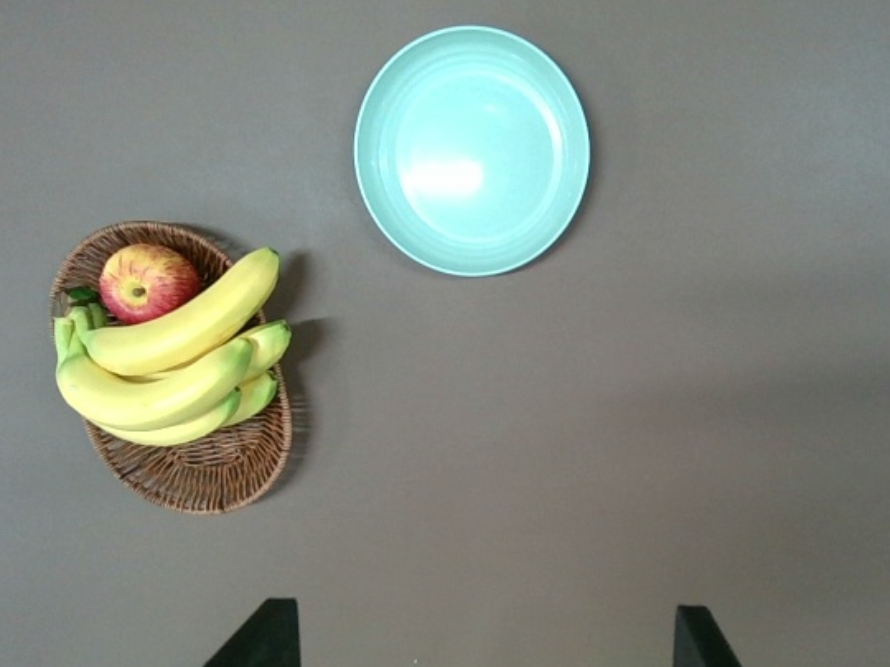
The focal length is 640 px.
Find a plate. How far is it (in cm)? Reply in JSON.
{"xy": [473, 149], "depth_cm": 54.9}
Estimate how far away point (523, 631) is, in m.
0.68
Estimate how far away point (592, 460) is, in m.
0.62
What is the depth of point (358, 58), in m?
0.54
